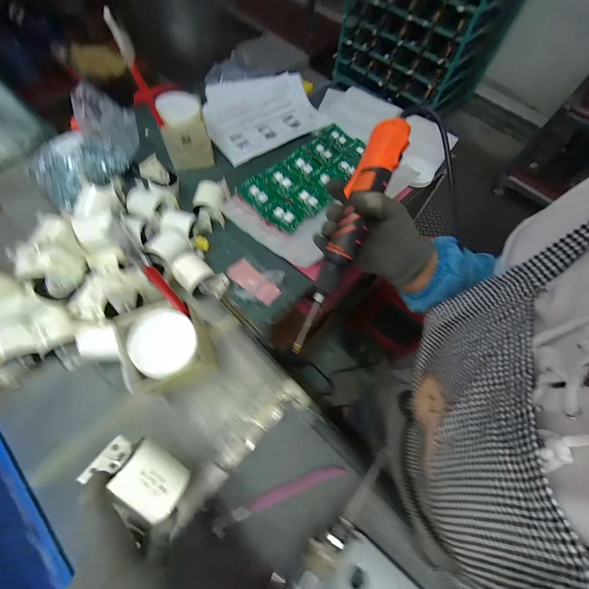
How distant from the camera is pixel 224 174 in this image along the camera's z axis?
0.763 meters

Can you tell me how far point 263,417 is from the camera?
451 millimetres

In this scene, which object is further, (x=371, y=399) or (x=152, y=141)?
(x=371, y=399)

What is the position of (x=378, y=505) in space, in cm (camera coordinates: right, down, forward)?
(12.6, 31.8, 41.2)

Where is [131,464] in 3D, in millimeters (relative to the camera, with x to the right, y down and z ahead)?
(-157, 165, 265)

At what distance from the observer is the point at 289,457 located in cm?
43.2

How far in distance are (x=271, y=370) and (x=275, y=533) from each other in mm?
227

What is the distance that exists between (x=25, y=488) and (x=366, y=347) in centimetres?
114.4

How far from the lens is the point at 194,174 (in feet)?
2.428

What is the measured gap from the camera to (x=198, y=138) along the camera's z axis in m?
0.657

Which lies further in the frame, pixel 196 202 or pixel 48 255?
pixel 196 202

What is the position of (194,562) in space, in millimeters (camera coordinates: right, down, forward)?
(-142, 379, 388)

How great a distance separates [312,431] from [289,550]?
0.485ft

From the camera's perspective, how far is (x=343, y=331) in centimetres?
132.4

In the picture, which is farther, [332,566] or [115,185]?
[115,185]

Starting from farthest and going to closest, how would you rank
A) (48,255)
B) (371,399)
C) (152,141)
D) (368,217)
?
(371,399) > (152,141) > (48,255) > (368,217)

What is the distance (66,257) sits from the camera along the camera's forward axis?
495 mm

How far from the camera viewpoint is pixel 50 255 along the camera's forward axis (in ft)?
1.581

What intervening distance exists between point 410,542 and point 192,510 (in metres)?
0.324

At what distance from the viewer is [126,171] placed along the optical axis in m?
0.663

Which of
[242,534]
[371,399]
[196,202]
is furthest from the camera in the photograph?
[371,399]

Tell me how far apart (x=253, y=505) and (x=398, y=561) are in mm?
216

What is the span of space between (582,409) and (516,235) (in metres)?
0.248
